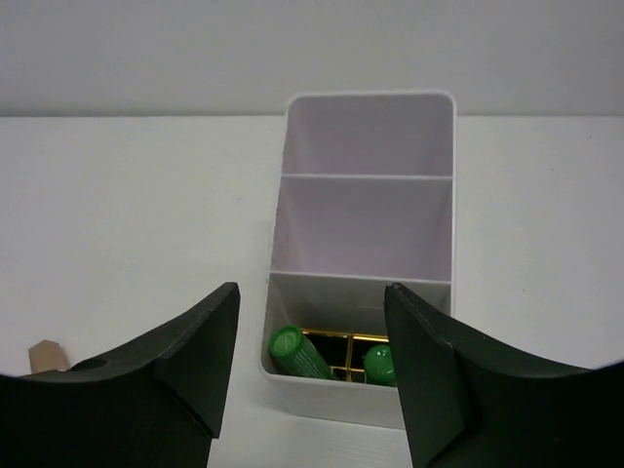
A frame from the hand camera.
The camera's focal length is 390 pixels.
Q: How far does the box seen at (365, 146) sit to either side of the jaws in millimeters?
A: Roughly 34 millimeters to the right for the box seen at (365, 146).
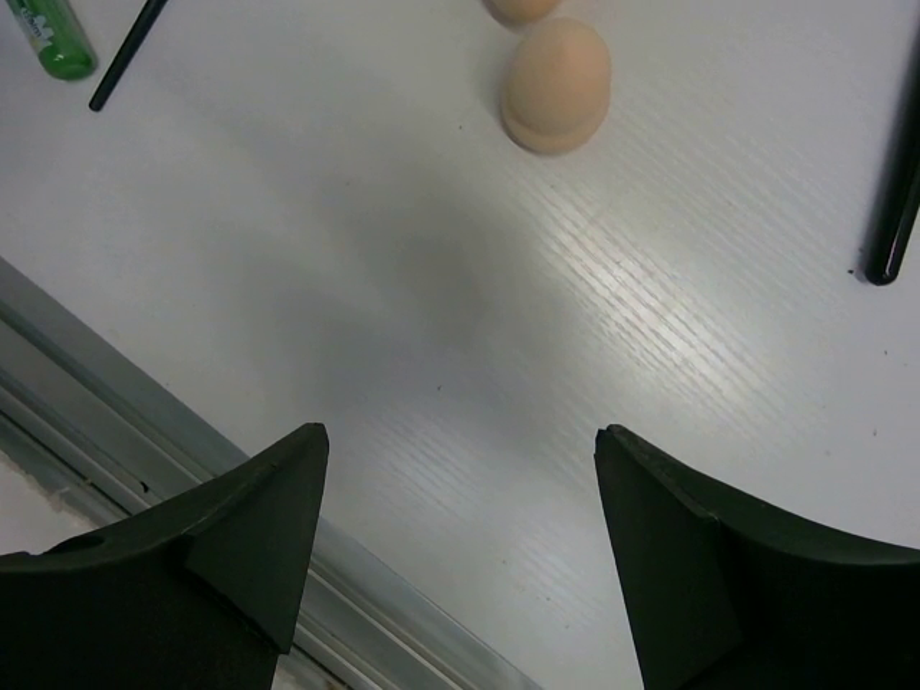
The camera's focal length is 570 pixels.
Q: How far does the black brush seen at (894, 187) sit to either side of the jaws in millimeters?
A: Roughly 166 millimeters to the right for the black brush seen at (894, 187).
